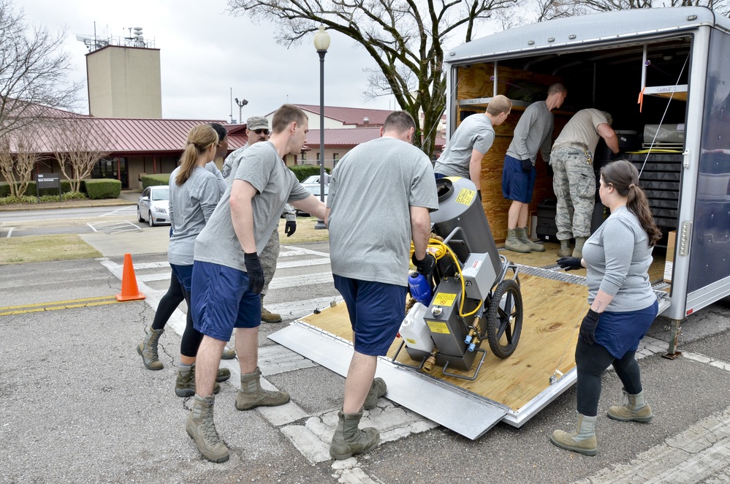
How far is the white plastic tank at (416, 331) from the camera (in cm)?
412.1
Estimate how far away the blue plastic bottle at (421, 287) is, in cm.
422.7
